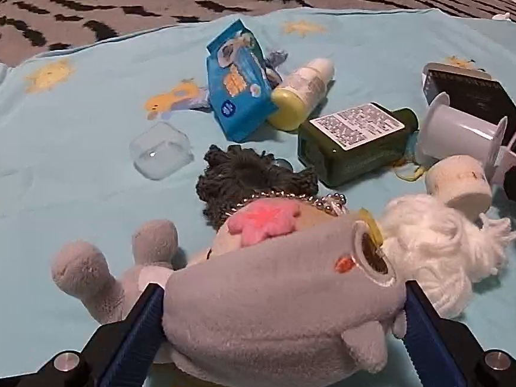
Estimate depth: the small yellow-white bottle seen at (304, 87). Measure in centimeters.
I'd say 25.1 centimeters.
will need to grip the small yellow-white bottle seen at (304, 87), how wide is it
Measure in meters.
About 0.031 meters, judging by the image.
